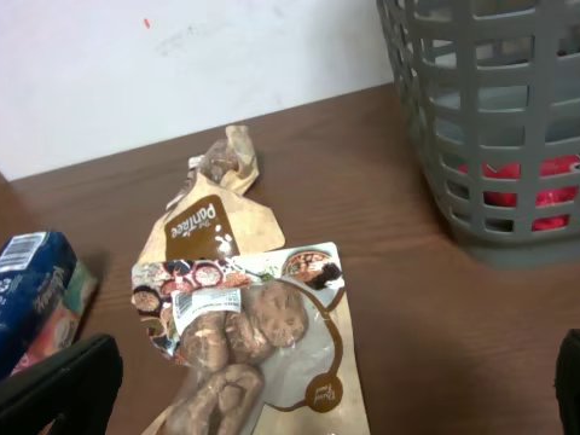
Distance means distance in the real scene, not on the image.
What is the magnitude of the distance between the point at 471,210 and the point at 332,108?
0.366 m

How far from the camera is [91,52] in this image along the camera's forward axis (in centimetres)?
57.6

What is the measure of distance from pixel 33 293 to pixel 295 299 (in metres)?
0.208

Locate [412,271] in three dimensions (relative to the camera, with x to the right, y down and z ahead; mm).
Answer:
(97, 42, 306)

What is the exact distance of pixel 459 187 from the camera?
0.266 metres

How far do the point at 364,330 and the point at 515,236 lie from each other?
0.120 meters

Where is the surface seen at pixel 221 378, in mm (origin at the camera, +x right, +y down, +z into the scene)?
(-42, 99, 243)

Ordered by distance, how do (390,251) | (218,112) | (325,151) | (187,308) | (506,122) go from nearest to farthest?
(506,122), (187,308), (390,251), (325,151), (218,112)

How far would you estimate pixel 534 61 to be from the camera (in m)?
0.162

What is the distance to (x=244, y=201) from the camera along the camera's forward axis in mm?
382

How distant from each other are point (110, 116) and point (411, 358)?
23.10 inches

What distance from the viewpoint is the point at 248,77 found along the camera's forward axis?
594 mm

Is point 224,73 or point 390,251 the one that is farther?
point 224,73

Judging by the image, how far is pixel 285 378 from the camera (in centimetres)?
25.5

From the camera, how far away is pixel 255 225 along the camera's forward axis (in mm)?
371

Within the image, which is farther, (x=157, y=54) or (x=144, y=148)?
(x=144, y=148)

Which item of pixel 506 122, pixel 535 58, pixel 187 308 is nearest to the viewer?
pixel 535 58

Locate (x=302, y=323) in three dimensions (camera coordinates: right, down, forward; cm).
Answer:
(0.9, 7.5, 27.9)

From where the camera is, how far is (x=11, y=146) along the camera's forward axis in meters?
0.670

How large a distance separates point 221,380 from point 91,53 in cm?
53.5

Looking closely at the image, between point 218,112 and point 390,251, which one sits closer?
point 390,251

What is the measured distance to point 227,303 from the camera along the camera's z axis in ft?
0.851

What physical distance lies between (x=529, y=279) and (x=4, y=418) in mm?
299
